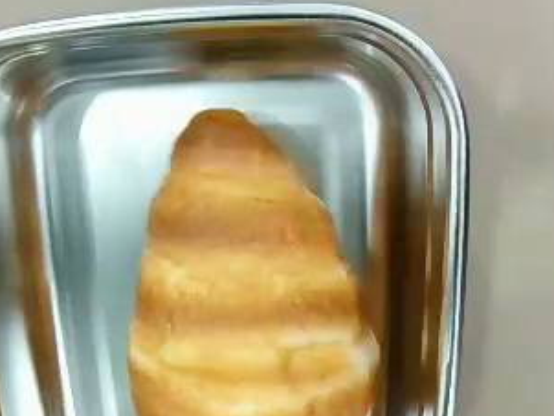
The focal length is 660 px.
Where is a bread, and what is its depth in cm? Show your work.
Pixel: (250, 349)
Edges: (131, 381), (363, 306)
Span in pixels = √((363 - 131)² + (381 - 306)²) = 244 px
Real span ≈ 6.3 cm
Depth = focal length · real span / span in pixels = 660 · 6.3 / 244 = 17.0 cm
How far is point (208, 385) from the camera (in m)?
0.160
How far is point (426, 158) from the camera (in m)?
0.152
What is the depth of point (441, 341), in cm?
15.3
